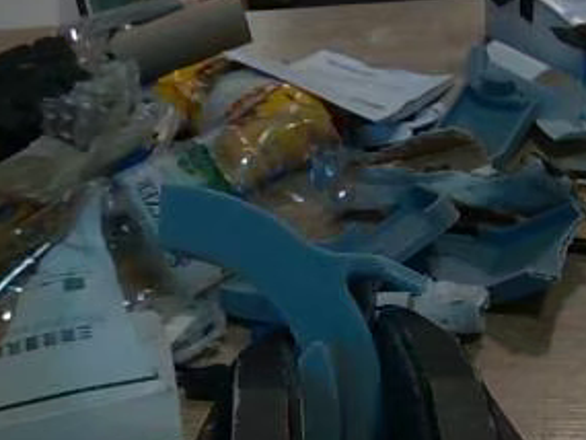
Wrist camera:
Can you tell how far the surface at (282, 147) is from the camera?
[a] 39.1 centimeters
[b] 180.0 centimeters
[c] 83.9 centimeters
a
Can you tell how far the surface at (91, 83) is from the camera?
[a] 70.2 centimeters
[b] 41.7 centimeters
b
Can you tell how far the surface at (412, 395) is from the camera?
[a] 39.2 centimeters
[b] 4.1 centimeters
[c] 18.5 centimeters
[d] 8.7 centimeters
d
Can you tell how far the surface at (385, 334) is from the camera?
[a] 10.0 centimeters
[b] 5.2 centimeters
a
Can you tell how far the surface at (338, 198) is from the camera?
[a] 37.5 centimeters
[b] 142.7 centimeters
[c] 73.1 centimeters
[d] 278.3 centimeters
a
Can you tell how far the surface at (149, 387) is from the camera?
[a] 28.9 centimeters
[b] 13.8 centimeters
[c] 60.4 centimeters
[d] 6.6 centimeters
a
